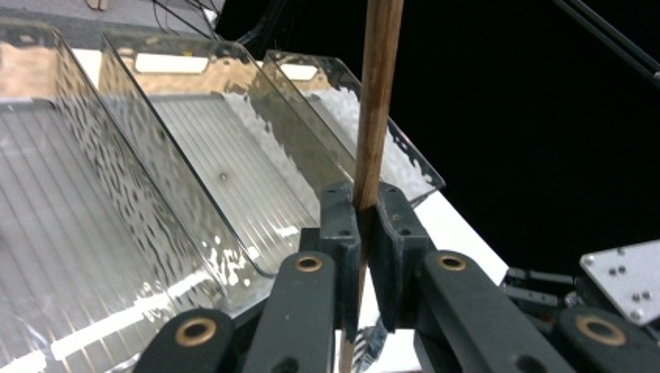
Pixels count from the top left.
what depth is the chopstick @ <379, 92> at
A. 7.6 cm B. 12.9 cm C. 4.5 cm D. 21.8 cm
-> A.
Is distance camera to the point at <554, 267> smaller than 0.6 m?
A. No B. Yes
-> A.
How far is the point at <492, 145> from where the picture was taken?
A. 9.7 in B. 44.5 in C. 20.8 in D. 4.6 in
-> B.
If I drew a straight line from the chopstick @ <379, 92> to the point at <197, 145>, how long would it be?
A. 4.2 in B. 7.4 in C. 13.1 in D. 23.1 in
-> C.
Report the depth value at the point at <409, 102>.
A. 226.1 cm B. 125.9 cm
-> B.
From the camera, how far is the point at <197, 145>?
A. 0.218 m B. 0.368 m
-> B.
